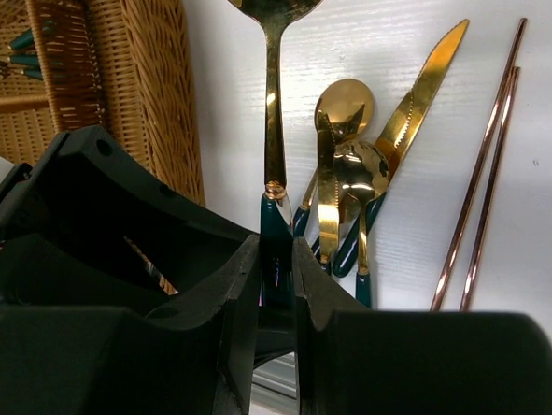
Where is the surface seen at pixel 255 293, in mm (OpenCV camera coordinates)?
(-6, 27, 116)

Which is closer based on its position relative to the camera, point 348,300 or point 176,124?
point 348,300

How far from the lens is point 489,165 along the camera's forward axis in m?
0.22

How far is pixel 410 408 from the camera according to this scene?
0.095ft

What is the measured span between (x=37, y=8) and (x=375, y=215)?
0.33m

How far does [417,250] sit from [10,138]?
510 mm

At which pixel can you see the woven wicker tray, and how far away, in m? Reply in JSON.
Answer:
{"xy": [162, 79], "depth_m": 0.286}

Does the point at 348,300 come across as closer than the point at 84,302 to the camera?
Yes

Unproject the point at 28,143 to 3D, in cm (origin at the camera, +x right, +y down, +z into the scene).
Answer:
(-30.9, -8.0, 46.4)

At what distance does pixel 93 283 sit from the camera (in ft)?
0.40

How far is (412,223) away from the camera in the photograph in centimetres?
25.9

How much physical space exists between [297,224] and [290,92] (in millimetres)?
104

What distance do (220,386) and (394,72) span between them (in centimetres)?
22.8

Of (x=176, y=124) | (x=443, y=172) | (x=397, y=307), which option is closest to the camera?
(x=443, y=172)

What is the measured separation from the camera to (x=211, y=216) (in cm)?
17.3

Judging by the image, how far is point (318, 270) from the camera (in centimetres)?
10.5

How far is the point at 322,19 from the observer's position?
25.3 cm

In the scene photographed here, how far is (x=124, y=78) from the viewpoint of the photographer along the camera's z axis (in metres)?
0.36

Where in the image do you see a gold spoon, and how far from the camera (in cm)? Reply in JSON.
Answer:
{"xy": [275, 117], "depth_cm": 12.7}
